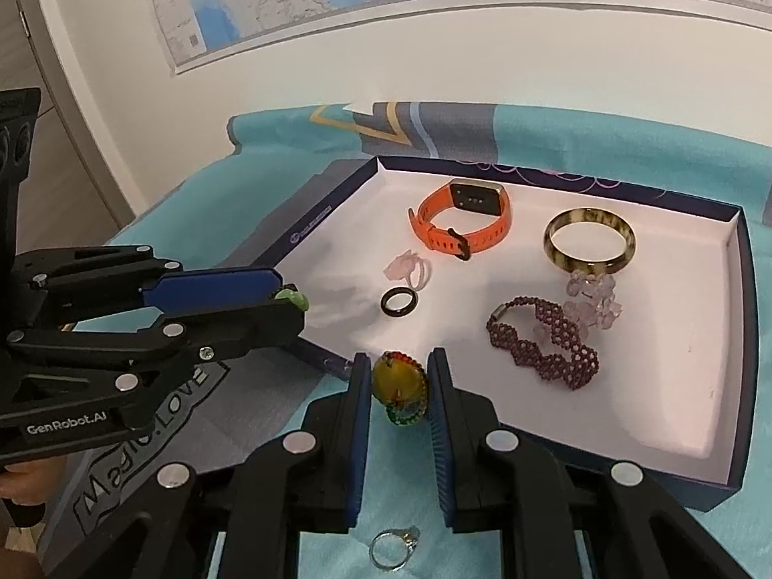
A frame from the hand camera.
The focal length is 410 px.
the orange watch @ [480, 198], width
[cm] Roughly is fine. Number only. 7
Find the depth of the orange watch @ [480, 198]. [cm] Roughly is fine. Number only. 29
